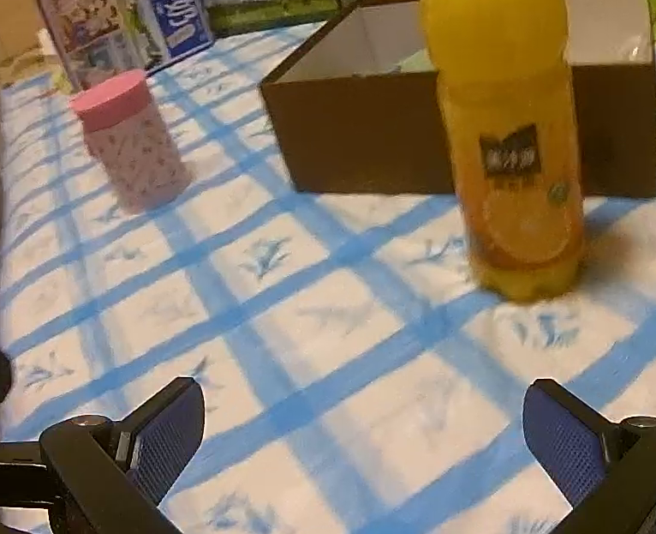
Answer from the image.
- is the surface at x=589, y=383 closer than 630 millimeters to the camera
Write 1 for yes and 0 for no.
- 1
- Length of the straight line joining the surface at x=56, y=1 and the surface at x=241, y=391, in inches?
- It comes to 34.4 inches.
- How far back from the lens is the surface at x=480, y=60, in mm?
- The surface at x=480, y=60 sits about 340 millimeters away.
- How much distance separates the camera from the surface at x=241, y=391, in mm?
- About 434 millimeters.
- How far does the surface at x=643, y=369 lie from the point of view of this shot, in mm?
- The surface at x=643, y=369 sits about 349 millimeters away.
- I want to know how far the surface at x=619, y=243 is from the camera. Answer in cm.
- Approximately 44.0 centimeters.
